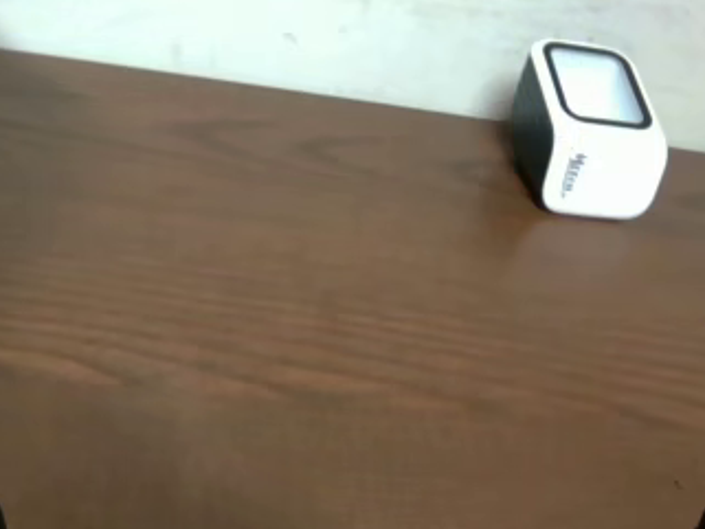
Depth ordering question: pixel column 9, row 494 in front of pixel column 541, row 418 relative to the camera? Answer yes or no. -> yes
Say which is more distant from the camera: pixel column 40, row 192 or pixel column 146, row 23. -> pixel column 146, row 23
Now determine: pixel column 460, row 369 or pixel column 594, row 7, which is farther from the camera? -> pixel column 594, row 7
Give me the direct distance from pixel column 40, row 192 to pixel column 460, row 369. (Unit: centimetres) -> about 26.1cm
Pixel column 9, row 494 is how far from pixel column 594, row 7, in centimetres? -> about 54.2cm
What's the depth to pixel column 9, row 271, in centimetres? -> about 35.7cm
